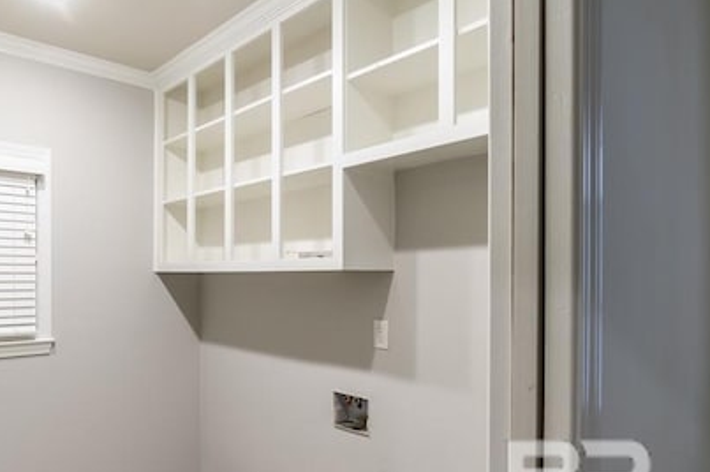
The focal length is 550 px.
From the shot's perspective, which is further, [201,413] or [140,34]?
[201,413]

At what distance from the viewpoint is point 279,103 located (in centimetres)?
243

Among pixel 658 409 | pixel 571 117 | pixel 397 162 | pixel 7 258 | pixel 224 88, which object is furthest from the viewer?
pixel 224 88

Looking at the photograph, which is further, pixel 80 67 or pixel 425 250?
pixel 80 67

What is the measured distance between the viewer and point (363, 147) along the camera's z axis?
217 centimetres

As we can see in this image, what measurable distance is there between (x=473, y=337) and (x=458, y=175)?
1.92ft

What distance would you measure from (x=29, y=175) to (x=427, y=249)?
1.98 meters

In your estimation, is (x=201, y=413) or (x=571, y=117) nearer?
(x=571, y=117)

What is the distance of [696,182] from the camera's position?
131 centimetres

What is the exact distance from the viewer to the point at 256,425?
286cm

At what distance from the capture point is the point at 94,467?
8.94 ft

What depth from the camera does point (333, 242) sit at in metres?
2.15

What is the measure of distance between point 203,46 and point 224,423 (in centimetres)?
208

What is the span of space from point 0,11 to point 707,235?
2719mm

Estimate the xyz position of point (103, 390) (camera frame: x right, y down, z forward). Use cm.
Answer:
(-139, 85, 280)

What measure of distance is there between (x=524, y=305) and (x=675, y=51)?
2.23 ft

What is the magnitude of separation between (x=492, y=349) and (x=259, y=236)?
6.93ft

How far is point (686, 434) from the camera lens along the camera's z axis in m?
1.25

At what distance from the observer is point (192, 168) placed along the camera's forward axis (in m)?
2.87

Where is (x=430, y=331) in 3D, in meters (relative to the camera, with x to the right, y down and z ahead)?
(0.28, 0.37, 2.12)

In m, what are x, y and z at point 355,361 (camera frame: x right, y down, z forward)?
(-0.01, 0.55, 2.39)

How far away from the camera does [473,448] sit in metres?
1.97

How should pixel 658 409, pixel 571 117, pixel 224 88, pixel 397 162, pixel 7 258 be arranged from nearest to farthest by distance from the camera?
pixel 571 117
pixel 658 409
pixel 397 162
pixel 7 258
pixel 224 88
